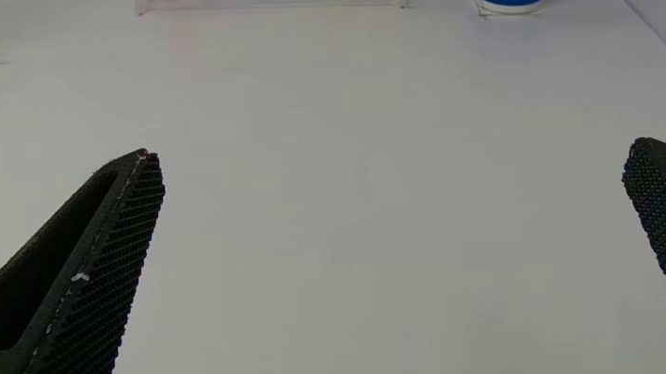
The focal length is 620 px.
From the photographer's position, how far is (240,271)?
0.961ft

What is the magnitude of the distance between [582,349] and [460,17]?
0.337 meters

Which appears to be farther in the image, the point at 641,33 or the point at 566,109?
the point at 641,33

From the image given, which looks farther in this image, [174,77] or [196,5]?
[196,5]

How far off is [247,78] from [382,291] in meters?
0.220

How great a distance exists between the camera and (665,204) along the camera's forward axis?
0.107 m

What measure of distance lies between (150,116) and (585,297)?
0.285 m

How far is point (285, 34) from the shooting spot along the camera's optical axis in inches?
19.53

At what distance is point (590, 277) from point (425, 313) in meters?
0.081

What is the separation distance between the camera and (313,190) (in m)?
0.340

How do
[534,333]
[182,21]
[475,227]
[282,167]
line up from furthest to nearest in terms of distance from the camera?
[182,21] > [282,167] > [475,227] > [534,333]

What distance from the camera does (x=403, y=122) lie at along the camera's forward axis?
39.1 centimetres

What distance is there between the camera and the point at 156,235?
31.1 centimetres

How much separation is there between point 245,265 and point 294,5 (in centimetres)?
31.7

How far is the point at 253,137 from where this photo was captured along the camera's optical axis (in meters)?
0.382

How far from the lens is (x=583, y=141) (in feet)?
1.209

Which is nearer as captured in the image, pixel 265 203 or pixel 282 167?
pixel 265 203

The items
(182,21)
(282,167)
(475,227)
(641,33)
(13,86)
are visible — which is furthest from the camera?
(182,21)

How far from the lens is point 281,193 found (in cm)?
33.7

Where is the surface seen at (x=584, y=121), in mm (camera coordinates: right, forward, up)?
(161, 388, 42)

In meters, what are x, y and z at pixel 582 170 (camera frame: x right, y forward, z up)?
(0.143, 0.347, 0.010)

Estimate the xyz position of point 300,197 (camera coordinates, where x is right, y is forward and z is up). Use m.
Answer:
(-0.018, 0.335, -0.006)

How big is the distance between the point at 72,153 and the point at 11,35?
0.202 m
